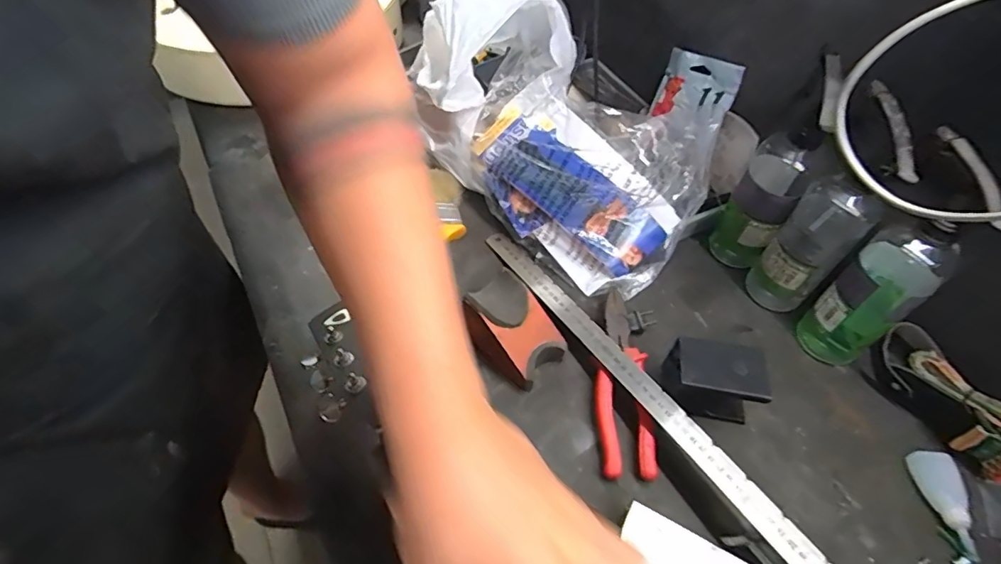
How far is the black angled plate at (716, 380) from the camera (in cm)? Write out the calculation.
Opposite edges: (660, 381), (770, 382)
Real size ≈ 10.5 cm
Size in pixels = √((770 − 660)² + (382 − 381)²) = 110 px
Focal length ≈ 510 px
Distance = focal length × real size / size in pixels = 510 × 10.5 / 110 = 48.7 cm
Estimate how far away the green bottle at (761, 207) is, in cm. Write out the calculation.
Opposite edges: (816, 128), (714, 259)
Real size ≈ 18.3 cm
Size in pixels = √((816 − 714)² + (259 − 128)²) = 166 px
Distance = focal length × real size / size in pixels = 510 × 18.3 / 166 = 56.2 cm
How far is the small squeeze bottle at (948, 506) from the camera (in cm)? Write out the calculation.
Opposite edges: (907, 454), (979, 560)
Real size ≈ 11.3 cm
Size in pixels = √((979 − 907)² + (560 − 454)²) = 128 px
Distance = focal length × real size / size in pixels = 510 × 11.3 / 128 = 45.0 cm
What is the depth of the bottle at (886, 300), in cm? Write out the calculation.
Opposite edges: (813, 358), (948, 223)
Real size ≈ 18.2 cm
Size in pixels = √((948 − 813)² + (358 − 223)²) = 191 px
Distance = focal length × real size / size in pixels = 510 × 18.2 / 191 = 48.6 cm
